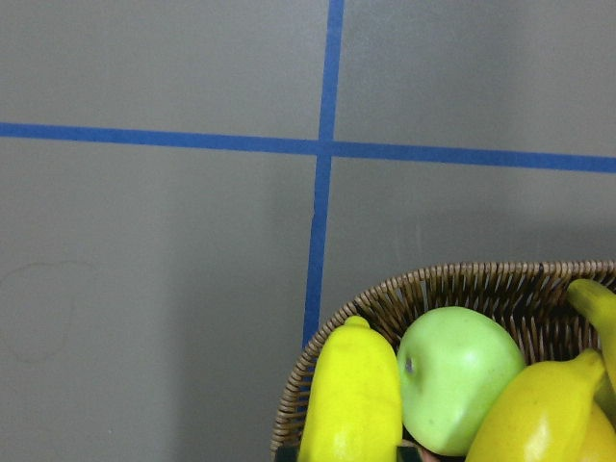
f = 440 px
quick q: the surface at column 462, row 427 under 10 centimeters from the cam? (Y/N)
N.
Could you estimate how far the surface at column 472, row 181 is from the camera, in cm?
~30.6 centimeters.
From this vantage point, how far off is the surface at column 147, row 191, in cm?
~33.2 centimeters.
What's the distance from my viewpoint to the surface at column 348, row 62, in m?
~0.319 meters.
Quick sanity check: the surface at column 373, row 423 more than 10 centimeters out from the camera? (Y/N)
Y.
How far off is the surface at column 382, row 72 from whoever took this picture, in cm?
~31.6 centimeters.
